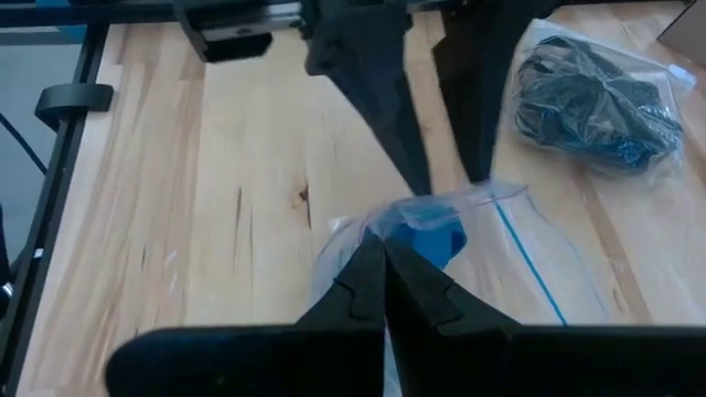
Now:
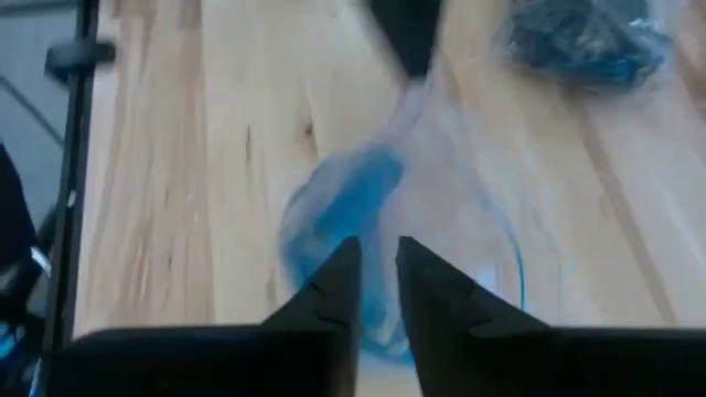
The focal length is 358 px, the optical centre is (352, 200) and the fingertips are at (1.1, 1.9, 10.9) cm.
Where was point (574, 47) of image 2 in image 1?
[583, 127]
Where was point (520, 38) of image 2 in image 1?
[527, 114]
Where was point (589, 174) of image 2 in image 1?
[600, 259]
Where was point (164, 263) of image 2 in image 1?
[130, 331]
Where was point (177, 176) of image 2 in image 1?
[158, 234]
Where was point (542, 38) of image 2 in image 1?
[550, 115]
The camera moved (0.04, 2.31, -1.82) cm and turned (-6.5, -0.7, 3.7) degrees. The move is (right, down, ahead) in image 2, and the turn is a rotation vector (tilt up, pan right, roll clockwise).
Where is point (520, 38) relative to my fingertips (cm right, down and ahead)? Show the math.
In image 1: (527, 114)
Lens distortion: small
Corrected for the turn = (527, 114) rotated by (6.5, 0.7, -3.7) degrees = (531, 57)
Shift in y = 57 - 38 = 19 px
Pixels from centre = 57 - 200 = -143 px
Depth = (focal length * move down - pixels from centre * move ahead) / shift = (358 * 2.31 - (-143) * (-1.82)) / 19 = (826.98 - 260.26) / 19 = 566.72 / 19 = 29.8 cm
Right of the camera ≈ 14.1 cm
Down from the camera ≈ -13.6 cm
Offset = (right, down, depth) - fingertips = (14.1, -13.6, 29.8) - (1.1, 1.9, 10.9) = (13.0, -15.5, 18.9) cm
Between the fingers? no
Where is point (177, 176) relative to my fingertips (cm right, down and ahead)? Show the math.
In image 1: (158, 234)
Lens distortion: small
Corrected for the turn = (158, 234) rotated by (6.5, 0.7, -3.7) degrees = (166, 205)
Shift in y = 205 - 176 = 29 px
Pixels from centre = 205 - 200 = 5 px
Depth = (focal length * move down - pixels from centre * move ahead) / shift = (358 * 2.31 - 5 * (-1.82)) / 29 = (826.98 - (-9.1)) / 29 = 836.08 / 29 = 28.8 cm
Right of the camera = (x - centre x) * depth / focal length = (177 - 352) * 28.8 / 358 = -14.1 cm
Down from the camera = (y - centre y) * depth / focal length = (176 - 200) * 28.8 / 358 = -1.9 cm
Offset = (right, down, depth) - fingertips = (-14.1, -1.9, 28.8) - (1.1, 1.9, 10.9) = (-15.2, -3.8, 17.9) cm
Between the fingers? no
